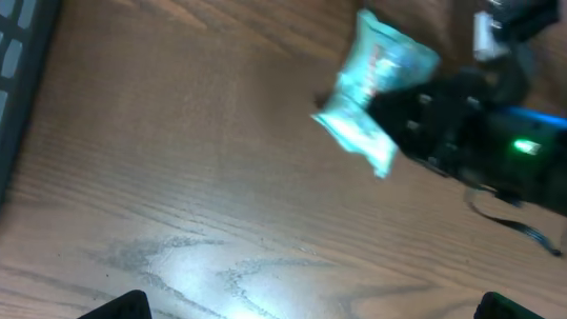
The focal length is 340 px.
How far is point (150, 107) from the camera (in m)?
0.301
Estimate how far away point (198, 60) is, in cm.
30.3
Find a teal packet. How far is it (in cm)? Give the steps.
Location: (390, 63)
Endpoints: (346, 151), (401, 32)
Span in the image = √((401 - 346)² + (151 - 32)²) = 131 px
Actual span ≈ 11.4 cm
Depth = focal length · actual span / span in the image = 340 · 11.4 / 131 = 29.6 cm
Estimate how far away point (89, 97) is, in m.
0.293
